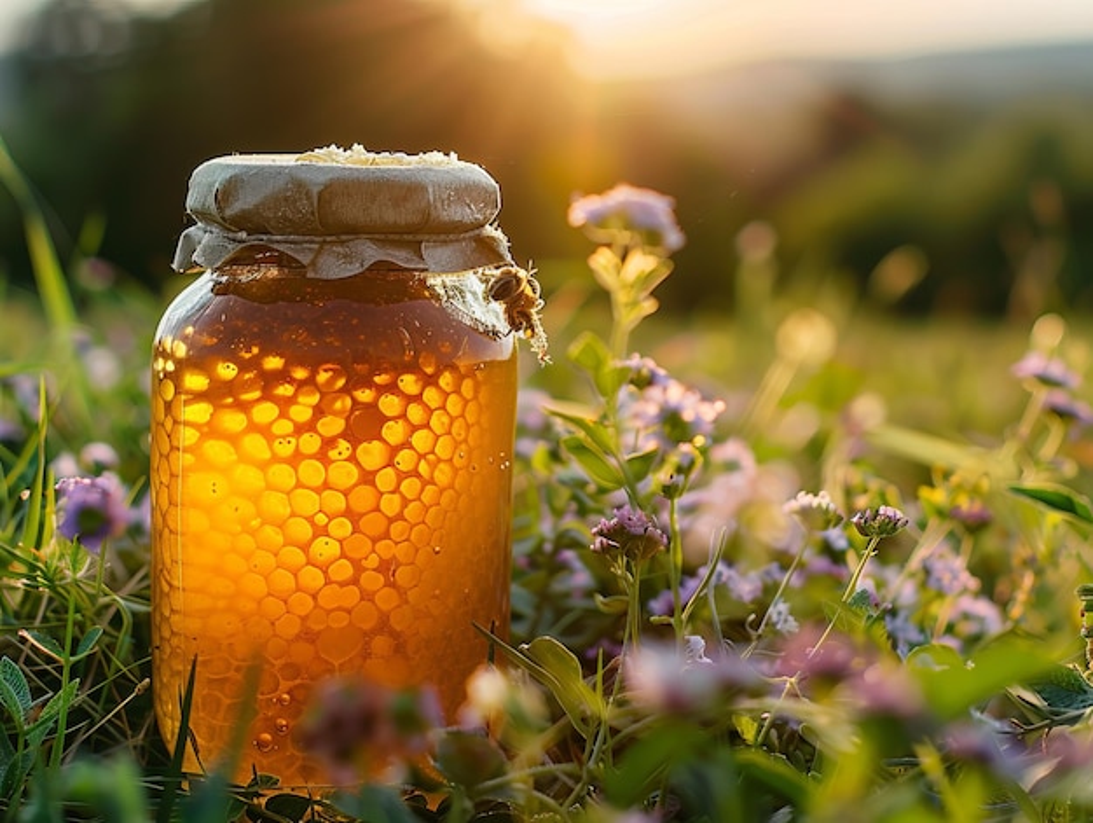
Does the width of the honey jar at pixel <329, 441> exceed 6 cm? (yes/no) yes
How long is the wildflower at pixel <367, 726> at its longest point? 2.4 cm
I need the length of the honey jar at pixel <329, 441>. 14.9 cm
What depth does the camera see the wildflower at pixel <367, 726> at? 32.8 cm
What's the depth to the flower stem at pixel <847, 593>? 44.6 cm
